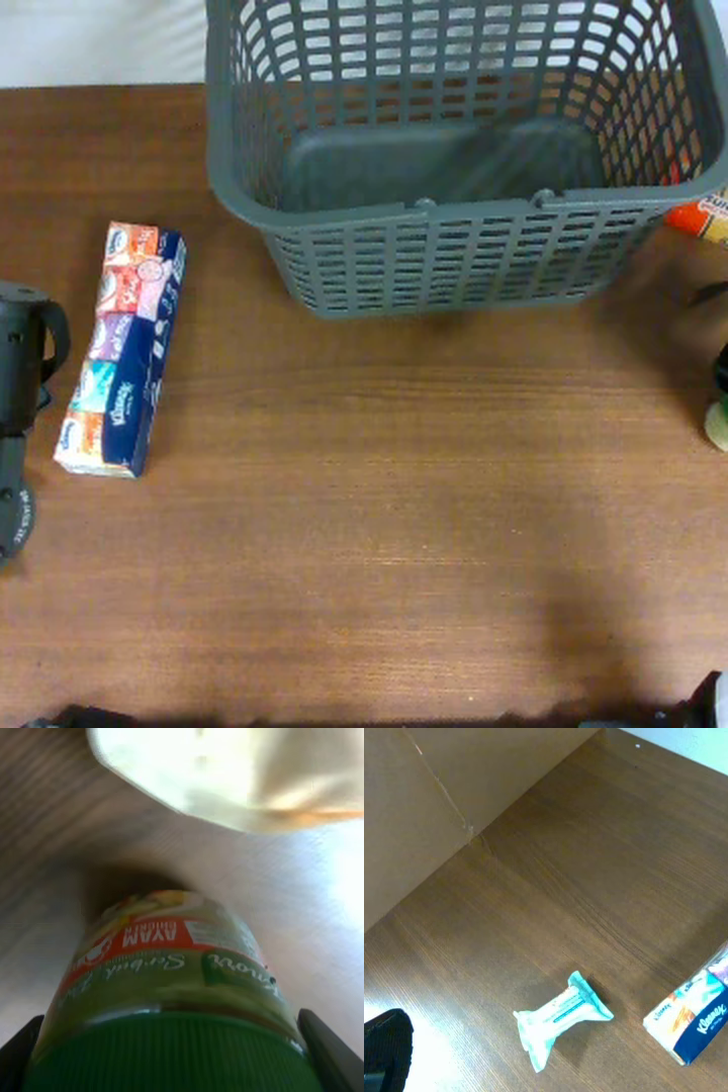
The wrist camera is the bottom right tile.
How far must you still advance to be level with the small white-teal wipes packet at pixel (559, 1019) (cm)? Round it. About 25 cm
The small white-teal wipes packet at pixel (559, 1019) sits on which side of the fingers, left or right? Left
